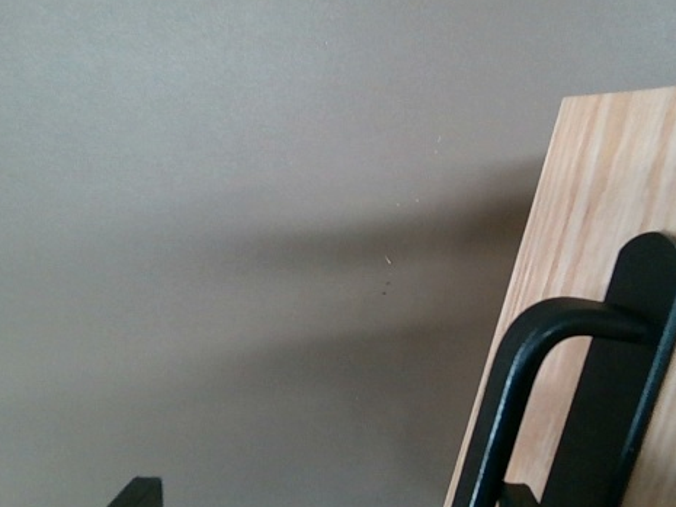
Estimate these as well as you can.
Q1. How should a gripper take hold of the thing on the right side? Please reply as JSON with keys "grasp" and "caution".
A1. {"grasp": "close the fingers around the black bar of the handle", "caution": "avoid knocking the board's edge"}

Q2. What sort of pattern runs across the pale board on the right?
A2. It has a streaky wood grain in light and slightly darker tan lines.

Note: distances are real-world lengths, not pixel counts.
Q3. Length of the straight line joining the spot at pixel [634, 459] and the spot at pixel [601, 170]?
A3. Straight line: 3.7 inches.

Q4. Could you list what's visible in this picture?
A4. There is a light wooden board with a black handle, a plain grey surface with shadows and small specks, and a dark piece at the bottom edge.

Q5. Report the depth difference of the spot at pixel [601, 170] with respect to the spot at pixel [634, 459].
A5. Roughly 1.6 inches.

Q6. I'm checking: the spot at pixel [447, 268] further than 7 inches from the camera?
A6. yep

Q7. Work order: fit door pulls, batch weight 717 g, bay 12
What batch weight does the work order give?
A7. 717 g

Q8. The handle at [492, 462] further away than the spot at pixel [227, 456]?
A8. nope

